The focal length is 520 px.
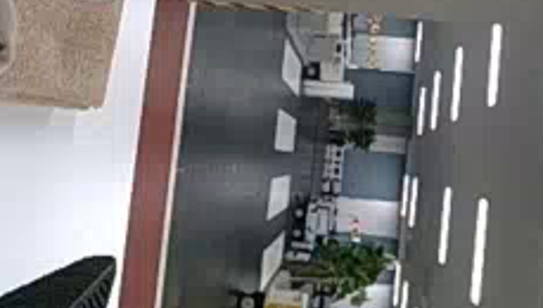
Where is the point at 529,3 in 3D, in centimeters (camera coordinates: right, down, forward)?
(122.5, -71.3, 229.6)

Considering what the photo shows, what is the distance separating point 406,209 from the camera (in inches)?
428.23

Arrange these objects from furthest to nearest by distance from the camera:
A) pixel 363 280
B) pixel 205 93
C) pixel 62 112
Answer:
pixel 363 280, pixel 205 93, pixel 62 112

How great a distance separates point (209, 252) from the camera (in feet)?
13.763

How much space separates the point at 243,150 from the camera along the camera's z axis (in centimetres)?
491.6

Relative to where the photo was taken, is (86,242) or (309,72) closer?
(86,242)

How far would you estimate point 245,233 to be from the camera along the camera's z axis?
18.018ft

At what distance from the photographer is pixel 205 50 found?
3.532 metres

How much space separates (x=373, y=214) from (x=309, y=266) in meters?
3.238

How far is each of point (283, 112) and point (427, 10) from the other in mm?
4465

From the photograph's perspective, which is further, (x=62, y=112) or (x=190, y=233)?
(x=190, y=233)

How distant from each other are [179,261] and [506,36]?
4.587 metres

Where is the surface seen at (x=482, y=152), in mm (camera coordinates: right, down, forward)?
(2745, -13, 6476)

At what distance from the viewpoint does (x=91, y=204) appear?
21.24 inches

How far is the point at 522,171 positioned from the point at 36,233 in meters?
5.081

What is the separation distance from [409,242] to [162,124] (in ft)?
29.669

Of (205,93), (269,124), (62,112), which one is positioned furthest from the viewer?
(269,124)

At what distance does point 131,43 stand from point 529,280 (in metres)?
4.689

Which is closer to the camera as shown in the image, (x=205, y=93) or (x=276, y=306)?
(x=205, y=93)

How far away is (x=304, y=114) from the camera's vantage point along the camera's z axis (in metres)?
9.385

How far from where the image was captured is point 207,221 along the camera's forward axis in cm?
405.1

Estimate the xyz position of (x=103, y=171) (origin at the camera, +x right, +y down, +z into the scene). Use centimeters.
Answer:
(-17.4, 1.8, 55.7)

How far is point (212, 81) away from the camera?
3777 mm
